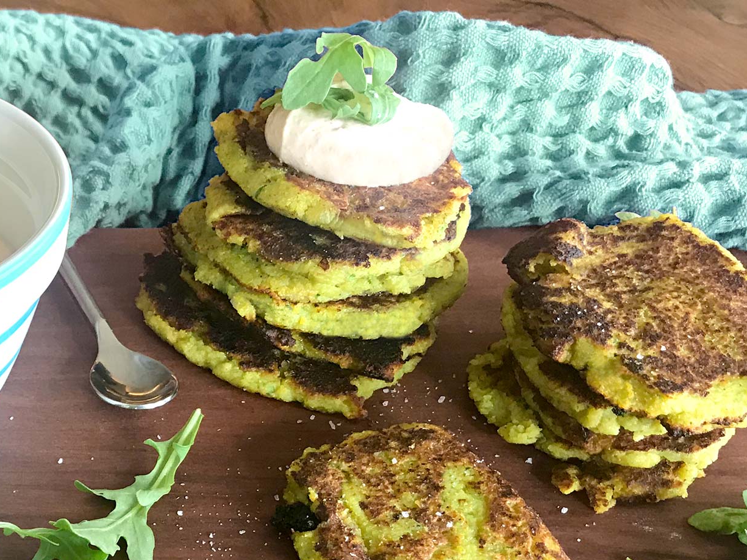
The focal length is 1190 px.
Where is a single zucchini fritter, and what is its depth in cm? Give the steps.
Position in the image: (333, 312)
Edge pixels: (182, 274), (445, 309)
Span in the image = sqrt((445 - 182)**2 + (309 - 274)**2) = 265 px
True span ~ 8.1 cm
Depth = focal length * true span / span in the image = 1190 * 8.1 / 265 = 36.4 cm
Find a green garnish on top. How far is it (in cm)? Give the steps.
Position in the image: (351, 71)
Edge pixels: (263, 102), (391, 76)
Span in the image = sqrt((391 - 263)**2 + (102 - 76)**2) = 131 px
True span ~ 3.9 cm
Depth = focal length * true span / span in the image = 1190 * 3.9 / 131 = 35.4 cm
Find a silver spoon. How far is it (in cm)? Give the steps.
Position in the image: (119, 360)
Edge pixels: (60, 265), (152, 406)
Span in the image = sqrt((152 - 60)**2 + (406 - 265)**2) = 168 px
True span ~ 5.2 cm
Depth = focal length * true span / span in the image = 1190 * 5.2 / 168 = 36.8 cm
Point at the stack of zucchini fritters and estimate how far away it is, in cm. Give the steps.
Position in the image: (307, 274)
Edge pixels: (142, 277), (466, 272)
Span in the image = sqrt((466 - 142)**2 + (277 - 272)**2) = 324 px
True span ~ 9.9 cm
Depth = focal length * true span / span in the image = 1190 * 9.9 / 324 = 36.4 cm
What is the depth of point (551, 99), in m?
0.45
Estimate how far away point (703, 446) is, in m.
0.34
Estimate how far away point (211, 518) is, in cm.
33.3
